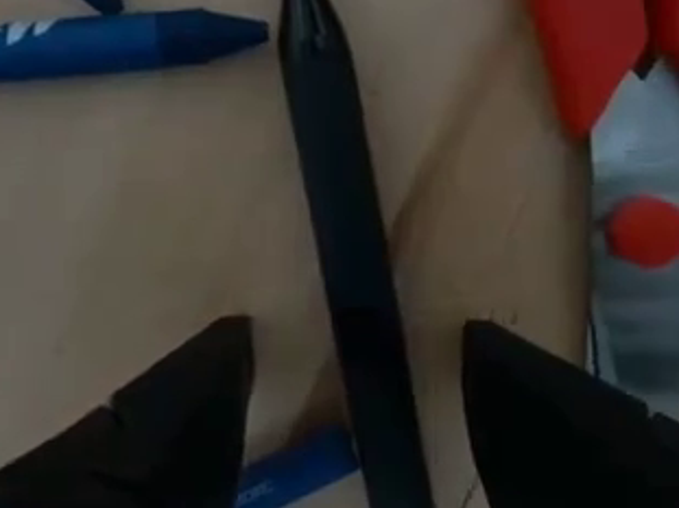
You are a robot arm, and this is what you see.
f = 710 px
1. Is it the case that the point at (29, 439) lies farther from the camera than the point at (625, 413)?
Yes
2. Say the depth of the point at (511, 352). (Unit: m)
About 0.093 m
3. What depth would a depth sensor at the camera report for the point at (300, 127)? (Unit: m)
About 0.094 m
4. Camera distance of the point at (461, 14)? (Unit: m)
About 0.095 m
